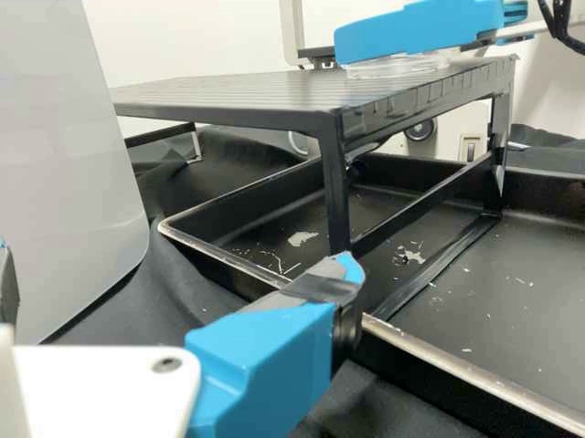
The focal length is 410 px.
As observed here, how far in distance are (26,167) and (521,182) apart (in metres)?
0.42

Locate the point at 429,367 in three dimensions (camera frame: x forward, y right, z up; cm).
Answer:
(20.1, 6.7, -7.1)

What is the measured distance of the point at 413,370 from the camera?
212 mm

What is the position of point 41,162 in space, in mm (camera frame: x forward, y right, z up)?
(293, -176, 41)

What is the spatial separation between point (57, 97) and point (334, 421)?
28.7cm

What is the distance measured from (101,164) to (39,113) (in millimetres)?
62

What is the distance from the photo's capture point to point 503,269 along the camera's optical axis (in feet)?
1.09

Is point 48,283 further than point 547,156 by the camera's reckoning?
No

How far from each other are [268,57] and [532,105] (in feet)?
2.19

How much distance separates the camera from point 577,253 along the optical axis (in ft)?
1.12

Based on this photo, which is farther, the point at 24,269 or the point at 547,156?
the point at 547,156

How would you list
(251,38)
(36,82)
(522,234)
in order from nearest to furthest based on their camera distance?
(36,82) < (522,234) < (251,38)

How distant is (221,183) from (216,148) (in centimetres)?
17.6

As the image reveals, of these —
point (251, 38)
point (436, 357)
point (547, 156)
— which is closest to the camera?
point (436, 357)

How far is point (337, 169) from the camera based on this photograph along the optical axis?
0.22 metres

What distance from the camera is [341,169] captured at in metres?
0.22

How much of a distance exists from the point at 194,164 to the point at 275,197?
33.6 cm

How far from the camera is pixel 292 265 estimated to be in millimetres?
378

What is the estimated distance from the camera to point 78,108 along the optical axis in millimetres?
318

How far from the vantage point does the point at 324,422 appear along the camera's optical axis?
218 mm

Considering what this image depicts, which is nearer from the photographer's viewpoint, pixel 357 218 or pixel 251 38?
pixel 357 218

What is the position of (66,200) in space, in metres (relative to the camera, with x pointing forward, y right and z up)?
(0.313, -0.170, 0.015)

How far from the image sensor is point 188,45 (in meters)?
0.98
